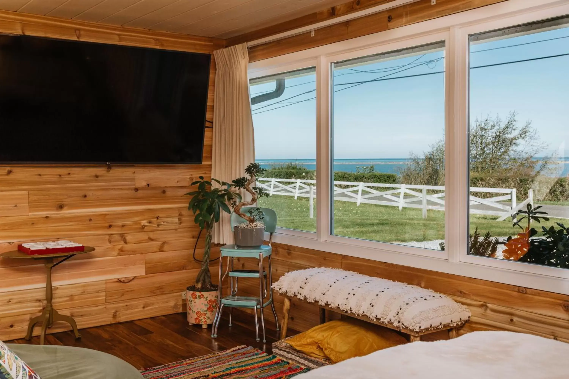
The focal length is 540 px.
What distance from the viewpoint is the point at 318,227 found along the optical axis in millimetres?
4109

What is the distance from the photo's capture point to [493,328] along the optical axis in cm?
292

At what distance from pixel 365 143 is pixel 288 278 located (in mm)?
1080

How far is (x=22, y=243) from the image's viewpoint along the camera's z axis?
13.3ft

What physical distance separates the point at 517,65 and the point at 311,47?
165 cm

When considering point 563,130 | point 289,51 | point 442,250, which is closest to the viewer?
point 563,130

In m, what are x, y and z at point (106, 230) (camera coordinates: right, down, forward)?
(-1.46, 0.33, 4.45)

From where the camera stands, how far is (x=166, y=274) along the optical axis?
4750mm

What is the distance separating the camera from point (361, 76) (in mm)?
3801

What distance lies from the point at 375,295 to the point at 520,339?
43.6 inches

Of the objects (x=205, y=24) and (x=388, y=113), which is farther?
(x=205, y=24)

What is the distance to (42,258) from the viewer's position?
3.80 meters

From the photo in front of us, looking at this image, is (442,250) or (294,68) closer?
(442,250)

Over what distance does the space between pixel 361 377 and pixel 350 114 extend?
8.35 feet

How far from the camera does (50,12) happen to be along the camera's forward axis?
398 centimetres

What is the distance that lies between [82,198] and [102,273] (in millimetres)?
634

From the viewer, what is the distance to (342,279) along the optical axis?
3.37 m

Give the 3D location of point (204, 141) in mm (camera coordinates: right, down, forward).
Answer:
(-725, -433, 4914)

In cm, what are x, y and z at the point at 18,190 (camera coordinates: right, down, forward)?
(-199, 1, 405)

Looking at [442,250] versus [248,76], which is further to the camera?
[248,76]

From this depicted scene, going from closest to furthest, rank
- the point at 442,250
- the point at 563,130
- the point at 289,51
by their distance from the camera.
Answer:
1. the point at 563,130
2. the point at 442,250
3. the point at 289,51

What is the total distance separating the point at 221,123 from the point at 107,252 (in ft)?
4.78

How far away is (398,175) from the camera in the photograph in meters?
3.59
